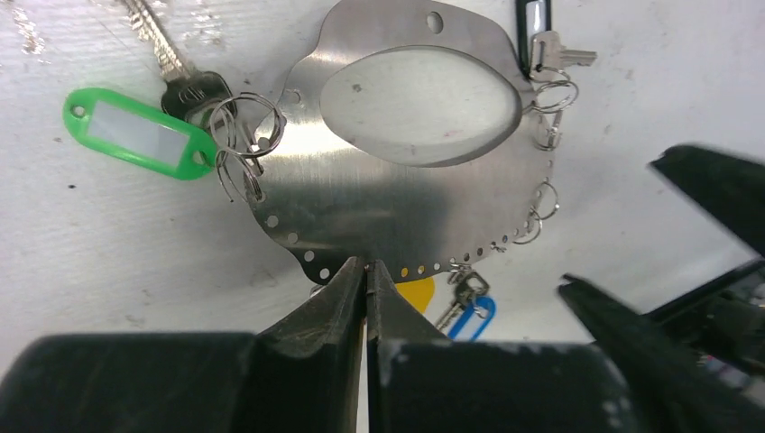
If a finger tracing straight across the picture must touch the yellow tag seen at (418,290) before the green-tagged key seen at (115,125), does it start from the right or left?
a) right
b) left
a

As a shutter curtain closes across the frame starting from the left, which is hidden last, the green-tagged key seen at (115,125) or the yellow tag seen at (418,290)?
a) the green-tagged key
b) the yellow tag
b

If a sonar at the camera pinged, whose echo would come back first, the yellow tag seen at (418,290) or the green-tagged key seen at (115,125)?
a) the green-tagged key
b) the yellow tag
a

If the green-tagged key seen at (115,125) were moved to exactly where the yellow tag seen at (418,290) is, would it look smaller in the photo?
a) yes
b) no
a

